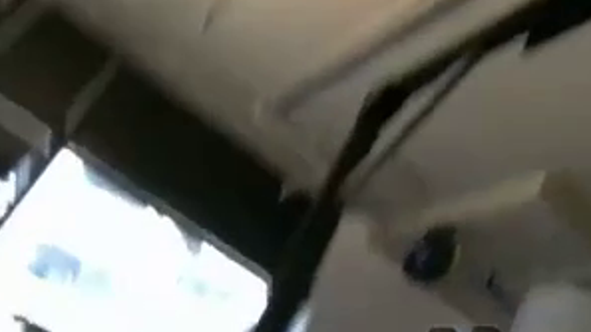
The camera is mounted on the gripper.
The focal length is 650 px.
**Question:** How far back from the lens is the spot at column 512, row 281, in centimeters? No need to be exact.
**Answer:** 346 centimeters

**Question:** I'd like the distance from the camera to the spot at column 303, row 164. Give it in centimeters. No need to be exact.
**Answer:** 353 centimeters

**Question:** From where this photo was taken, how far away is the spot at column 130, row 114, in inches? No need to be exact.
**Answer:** 143 inches

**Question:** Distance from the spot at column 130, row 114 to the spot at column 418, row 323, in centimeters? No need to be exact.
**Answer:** 202 centimeters

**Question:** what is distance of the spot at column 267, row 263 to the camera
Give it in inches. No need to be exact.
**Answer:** 147 inches

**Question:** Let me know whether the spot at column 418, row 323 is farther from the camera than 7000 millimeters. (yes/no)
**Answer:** no

